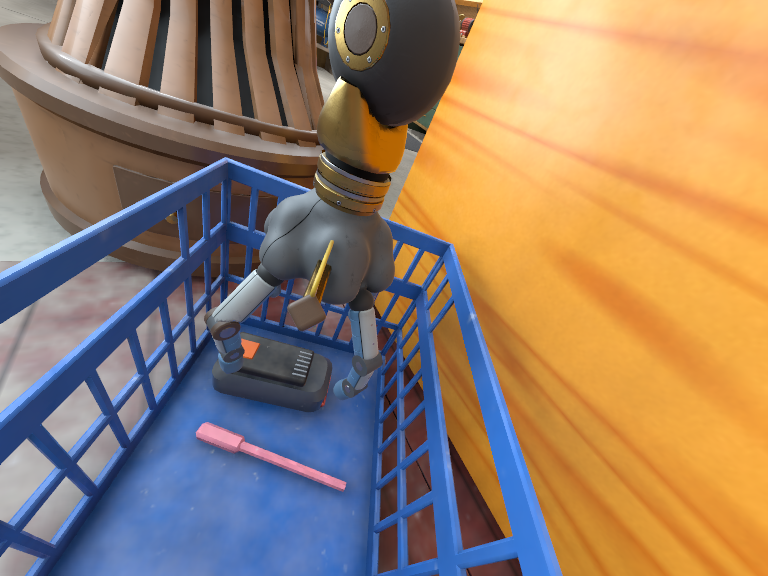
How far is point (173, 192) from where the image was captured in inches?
9.81

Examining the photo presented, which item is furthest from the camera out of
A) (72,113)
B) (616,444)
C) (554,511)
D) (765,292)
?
(72,113)

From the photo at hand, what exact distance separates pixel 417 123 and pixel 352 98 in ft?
11.03

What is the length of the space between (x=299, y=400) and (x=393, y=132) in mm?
376

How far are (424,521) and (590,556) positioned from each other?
19.6 cm

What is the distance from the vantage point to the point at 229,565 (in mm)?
292

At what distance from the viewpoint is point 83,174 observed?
1.382 feet

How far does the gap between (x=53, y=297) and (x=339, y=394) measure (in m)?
0.50

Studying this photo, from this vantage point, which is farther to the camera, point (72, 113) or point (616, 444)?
point (72, 113)

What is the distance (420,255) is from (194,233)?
1.318ft

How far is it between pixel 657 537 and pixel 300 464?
387 mm

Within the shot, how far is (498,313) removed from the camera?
38.0 cm

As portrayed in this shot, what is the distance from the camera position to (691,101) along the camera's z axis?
226mm

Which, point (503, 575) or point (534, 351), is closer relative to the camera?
point (534, 351)

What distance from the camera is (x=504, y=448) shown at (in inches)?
7.40

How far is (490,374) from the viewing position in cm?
22.6

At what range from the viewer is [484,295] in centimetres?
39.8

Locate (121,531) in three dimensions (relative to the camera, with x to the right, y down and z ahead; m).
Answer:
(-0.271, 0.252, 0.282)

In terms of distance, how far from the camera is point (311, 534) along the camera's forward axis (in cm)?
33.3

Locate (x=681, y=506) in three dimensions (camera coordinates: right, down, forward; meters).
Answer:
(0.263, 0.193, 0.241)

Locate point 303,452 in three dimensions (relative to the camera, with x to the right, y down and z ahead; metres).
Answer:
(-0.116, 0.238, 0.394)

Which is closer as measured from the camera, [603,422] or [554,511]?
[603,422]

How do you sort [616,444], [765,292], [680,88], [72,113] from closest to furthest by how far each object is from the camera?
[765,292] → [680,88] → [616,444] → [72,113]
